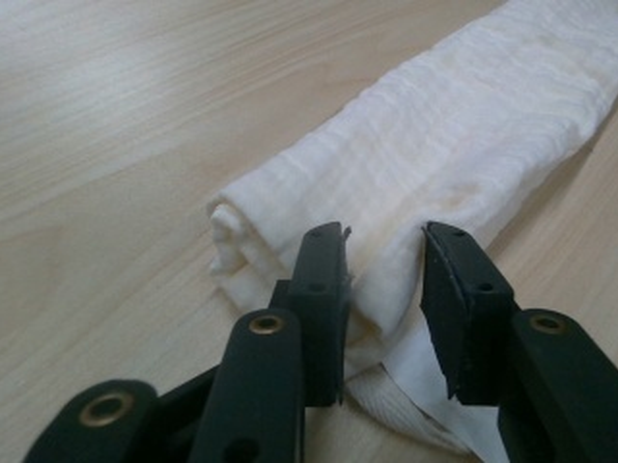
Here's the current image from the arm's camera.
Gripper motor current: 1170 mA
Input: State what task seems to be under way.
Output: The gripper seems to be grasping or folding a piece of white fabric.
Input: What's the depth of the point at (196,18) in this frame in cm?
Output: ~19.8 cm.
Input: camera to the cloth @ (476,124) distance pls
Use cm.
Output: ~15.3 cm.
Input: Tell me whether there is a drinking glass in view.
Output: No, there isn't.
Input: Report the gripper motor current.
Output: The gripper motor current is 1170 mA.
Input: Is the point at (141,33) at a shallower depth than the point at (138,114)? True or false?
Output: False.
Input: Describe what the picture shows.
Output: A black two-fingered gripper is positioned around part of a folded, cream-white piece of fabric lying on a light wood-grain surface.
